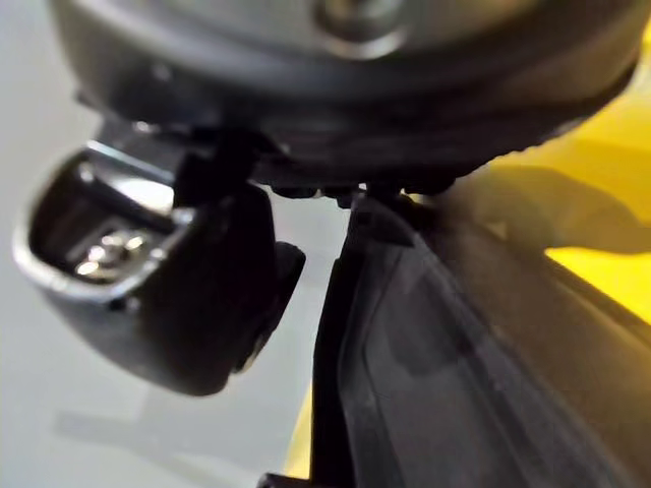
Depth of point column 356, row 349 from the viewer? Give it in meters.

About 0.131 m from the camera.

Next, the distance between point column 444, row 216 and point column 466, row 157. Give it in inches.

roughly 1.5 in

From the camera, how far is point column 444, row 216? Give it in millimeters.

Roughly 101 mm.

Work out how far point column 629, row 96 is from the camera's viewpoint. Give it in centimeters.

Approximately 9.2 cm.

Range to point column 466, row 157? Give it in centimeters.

6.6 cm, roughly.

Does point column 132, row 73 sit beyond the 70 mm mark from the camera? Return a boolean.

False

